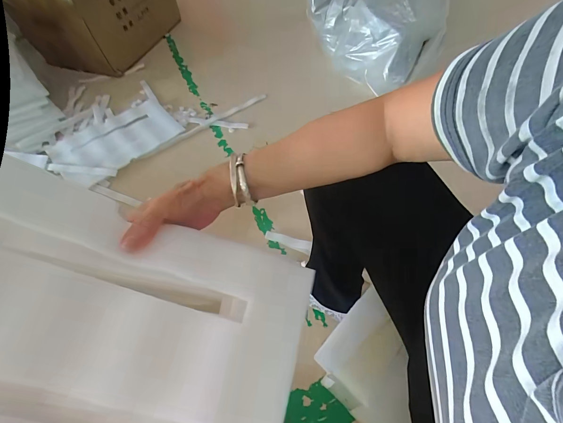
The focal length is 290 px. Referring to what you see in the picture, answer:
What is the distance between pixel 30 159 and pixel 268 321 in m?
0.95

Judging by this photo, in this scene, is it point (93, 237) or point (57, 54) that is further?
point (57, 54)

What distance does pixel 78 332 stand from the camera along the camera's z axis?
228mm

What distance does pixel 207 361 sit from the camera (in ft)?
0.80

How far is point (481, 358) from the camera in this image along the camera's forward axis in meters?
0.17

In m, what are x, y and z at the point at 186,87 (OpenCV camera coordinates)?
(-0.346, -0.448, 1.062)

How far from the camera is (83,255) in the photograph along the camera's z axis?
0.23 m

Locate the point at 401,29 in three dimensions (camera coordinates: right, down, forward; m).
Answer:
(0.371, -0.565, 0.911)

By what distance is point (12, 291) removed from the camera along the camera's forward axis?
222mm

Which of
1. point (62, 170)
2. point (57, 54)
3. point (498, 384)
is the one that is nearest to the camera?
point (498, 384)

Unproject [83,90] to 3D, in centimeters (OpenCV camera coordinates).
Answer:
(-69.5, -42.5, 103.0)

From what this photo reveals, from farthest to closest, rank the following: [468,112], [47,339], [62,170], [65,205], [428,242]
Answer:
1. [62,170]
2. [428,242]
3. [65,205]
4. [47,339]
5. [468,112]

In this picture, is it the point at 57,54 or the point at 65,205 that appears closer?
the point at 65,205

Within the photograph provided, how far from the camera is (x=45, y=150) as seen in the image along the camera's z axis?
0.88m

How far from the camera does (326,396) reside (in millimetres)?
559

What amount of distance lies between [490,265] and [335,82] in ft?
3.53

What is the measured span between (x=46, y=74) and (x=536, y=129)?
150.2cm

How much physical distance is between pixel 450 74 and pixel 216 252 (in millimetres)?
232

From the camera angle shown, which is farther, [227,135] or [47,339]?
[227,135]

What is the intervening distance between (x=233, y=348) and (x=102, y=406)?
3.88 inches

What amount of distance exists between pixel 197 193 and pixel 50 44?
118.1 centimetres

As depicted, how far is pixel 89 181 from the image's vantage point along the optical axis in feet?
2.73

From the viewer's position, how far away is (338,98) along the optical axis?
1.17 meters
